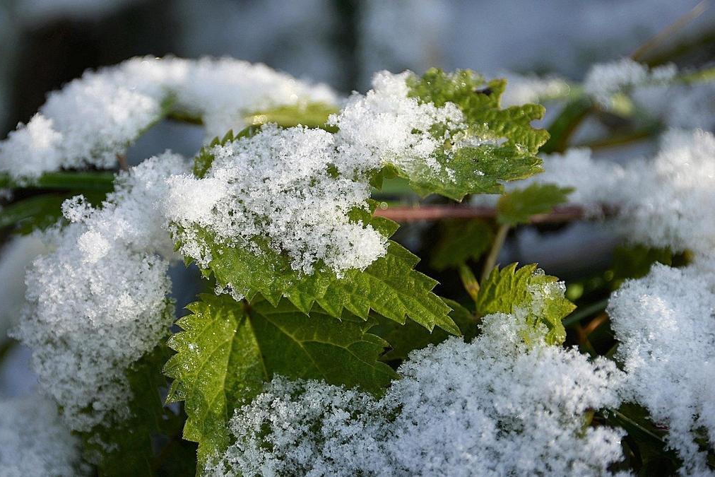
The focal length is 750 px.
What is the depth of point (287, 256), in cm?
10.7
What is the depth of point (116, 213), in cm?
11.4
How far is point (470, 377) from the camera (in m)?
0.102
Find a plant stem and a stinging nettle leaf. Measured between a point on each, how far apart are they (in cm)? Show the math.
Plant stem: pixel (494, 250), depth ≈ 14.5 cm
Stinging nettle leaf: pixel (331, 290), depth ≈ 10.5 cm
Offset in the image plane ≈ 3.4 cm
Depth offset = 14.5 - 10.5 = 4.0 cm
Straight-line distance = sqrt(offset in the image plane^2 + depth offset^2) = sqrt(3.4^2 + 4.0^2) = 5.2 cm
